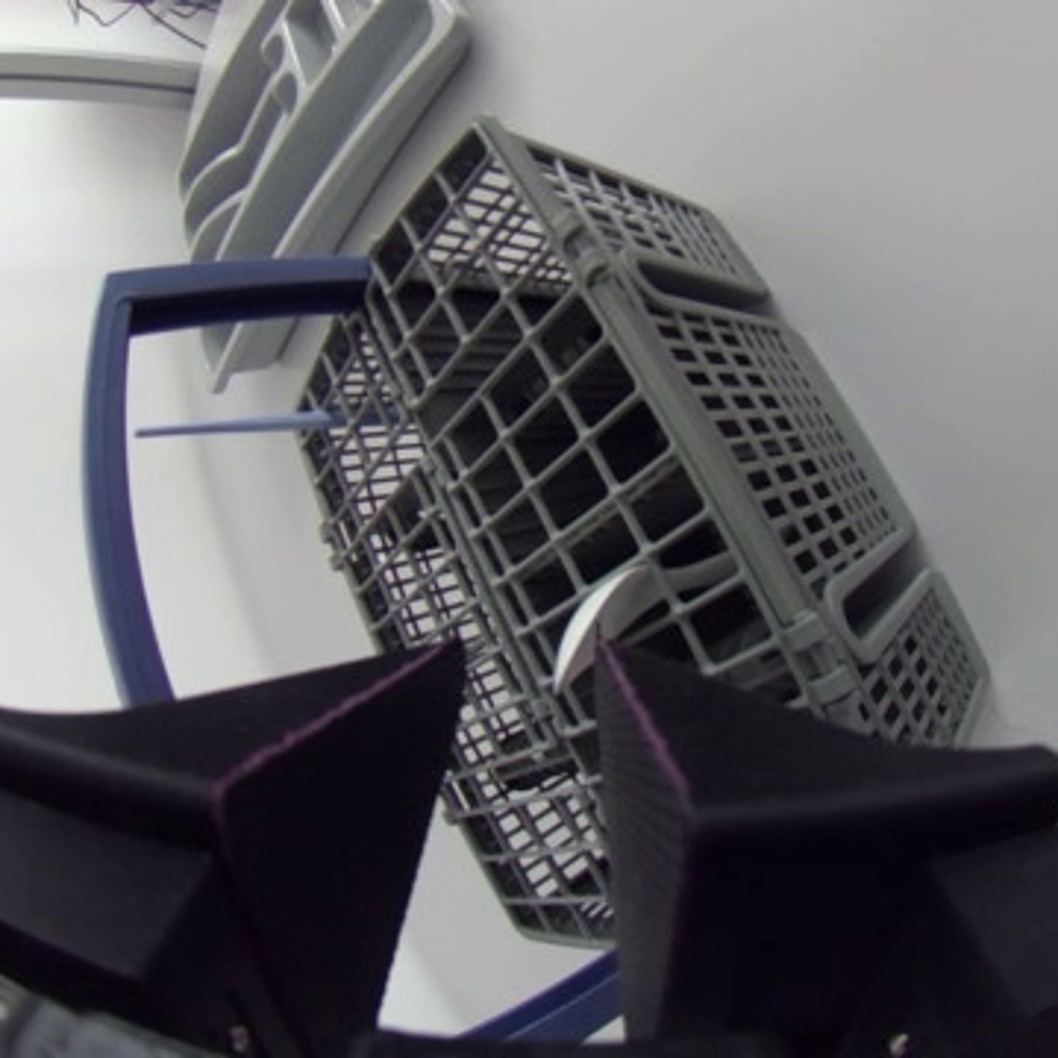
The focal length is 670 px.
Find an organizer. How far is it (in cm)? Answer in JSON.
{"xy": [601, 421], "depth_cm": 14.4}
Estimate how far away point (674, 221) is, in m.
0.211
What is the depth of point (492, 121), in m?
0.158
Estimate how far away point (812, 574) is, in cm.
14.1
